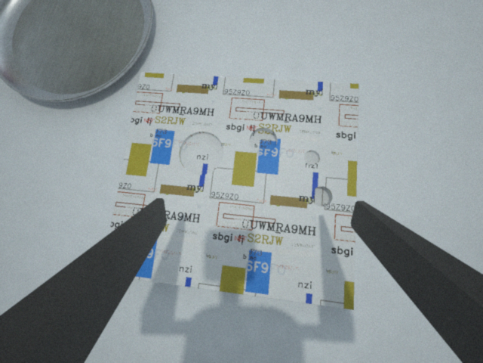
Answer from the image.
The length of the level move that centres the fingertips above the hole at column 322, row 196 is 55 mm.
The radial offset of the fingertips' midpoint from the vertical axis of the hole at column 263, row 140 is 63 mm.
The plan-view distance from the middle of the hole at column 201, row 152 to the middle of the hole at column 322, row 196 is 112 mm.
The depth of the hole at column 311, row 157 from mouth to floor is 4 mm.
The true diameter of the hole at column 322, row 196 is 17 mm.
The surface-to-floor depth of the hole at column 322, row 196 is 8 mm.
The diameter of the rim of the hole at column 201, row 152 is 41 mm.
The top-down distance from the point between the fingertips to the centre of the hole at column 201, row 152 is 73 mm.
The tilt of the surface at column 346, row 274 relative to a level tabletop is 0°.
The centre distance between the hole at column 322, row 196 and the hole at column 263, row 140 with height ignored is 69 mm.
